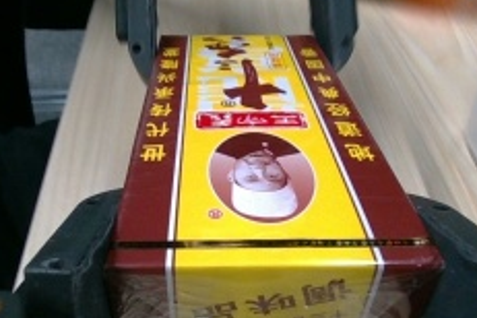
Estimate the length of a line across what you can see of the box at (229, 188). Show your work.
Physical span ~ 5.2 cm
Opposite edges: (125, 190), (400, 186)
Apparent span = sqrt((400 - 125)**2 + (190 - 186)**2) = 275 px
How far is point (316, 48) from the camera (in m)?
0.161
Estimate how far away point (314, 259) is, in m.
0.072
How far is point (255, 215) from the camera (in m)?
0.080
